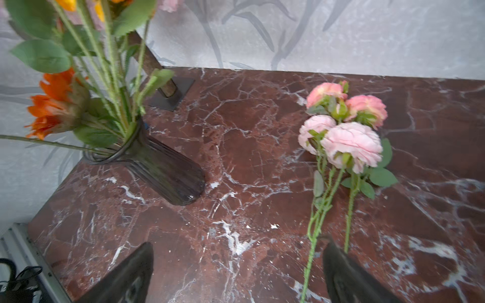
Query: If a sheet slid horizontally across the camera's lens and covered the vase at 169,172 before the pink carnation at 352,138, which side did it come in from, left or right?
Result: Left
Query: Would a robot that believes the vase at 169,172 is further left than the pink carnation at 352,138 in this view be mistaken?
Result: No
